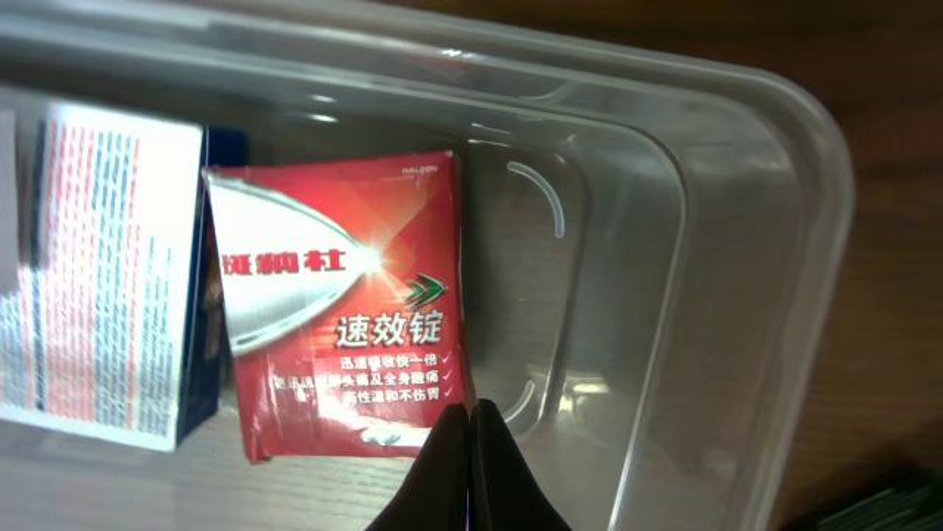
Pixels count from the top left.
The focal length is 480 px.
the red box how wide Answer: 6 centimetres
